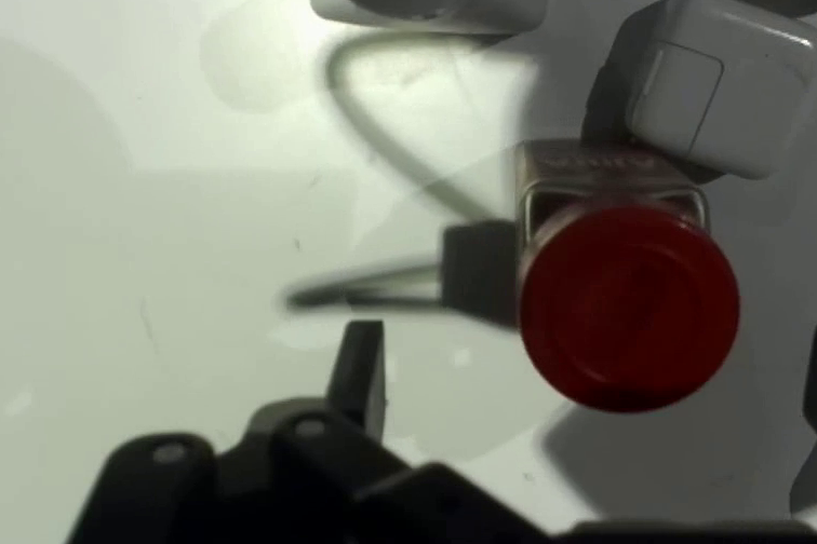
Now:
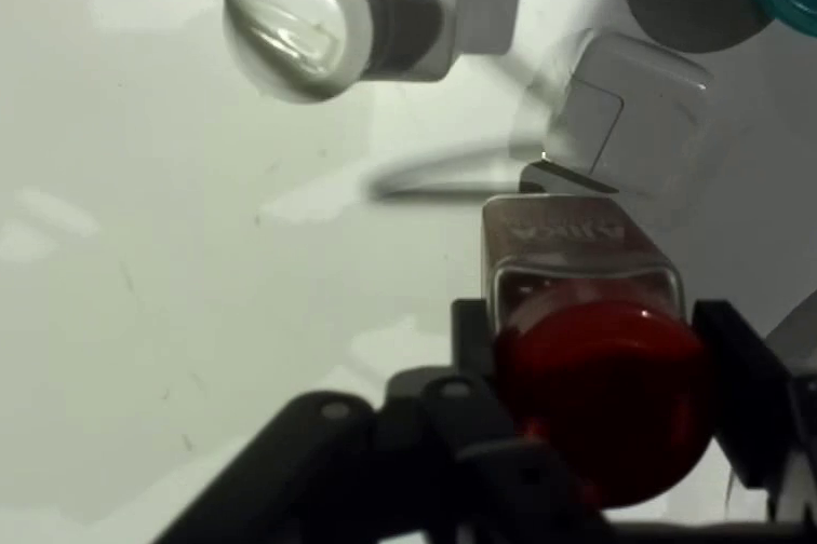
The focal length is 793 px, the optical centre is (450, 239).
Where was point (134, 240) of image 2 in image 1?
[152, 278]
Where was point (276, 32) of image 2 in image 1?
out of view
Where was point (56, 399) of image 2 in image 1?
[58, 478]
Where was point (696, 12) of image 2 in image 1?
out of view
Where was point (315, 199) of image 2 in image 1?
[361, 215]
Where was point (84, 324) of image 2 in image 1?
[93, 383]
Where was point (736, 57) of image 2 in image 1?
out of view
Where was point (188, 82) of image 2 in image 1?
[216, 89]
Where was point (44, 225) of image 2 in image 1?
[48, 267]
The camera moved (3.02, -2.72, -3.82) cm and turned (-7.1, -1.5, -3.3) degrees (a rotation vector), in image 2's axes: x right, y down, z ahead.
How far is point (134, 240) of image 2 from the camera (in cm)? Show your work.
Match in image 1: (152, 278)
Lens distortion: small
With the camera's turn undone = (152, 278) rotated by (7.1, 1.5, 3.3) degrees = (176, 163)
Shift in y = 163 - 240 = -77 px
Pixels from centre = 163 - 239 = -76 px
Depth = (focal length * move down - pixels from centre * move ahead) / shift = (793 * (-2.72) - (-76) * (-3.82)) / (-77) = (-2156.96 - 290.32) / (-77) = -2447.28 / (-77) = 31.8 cm
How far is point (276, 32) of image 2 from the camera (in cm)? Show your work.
Match in image 1: out of view, so can't triangulate
Depth by eye ≈ 15.9 cm
